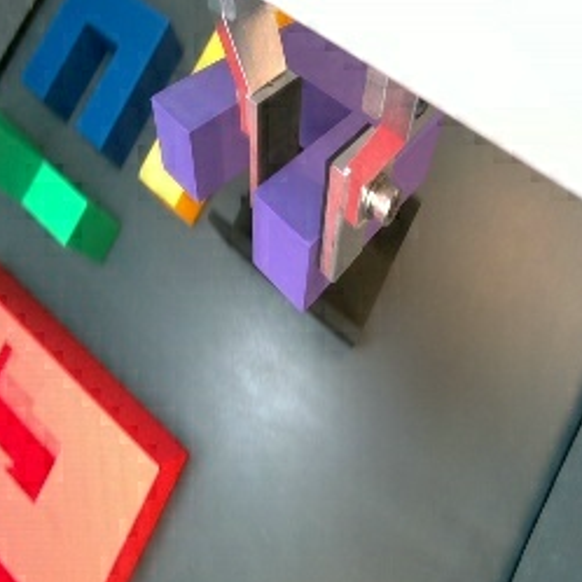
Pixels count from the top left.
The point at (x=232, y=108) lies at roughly 7.3 inches from the camera.
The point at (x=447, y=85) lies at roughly 2.7 inches from the camera.
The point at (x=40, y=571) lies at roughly 9.0 inches from the camera.
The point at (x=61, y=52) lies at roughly 12.3 inches from the camera.
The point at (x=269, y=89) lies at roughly 5.4 inches from the camera.
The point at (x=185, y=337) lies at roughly 11.6 inches from the camera.
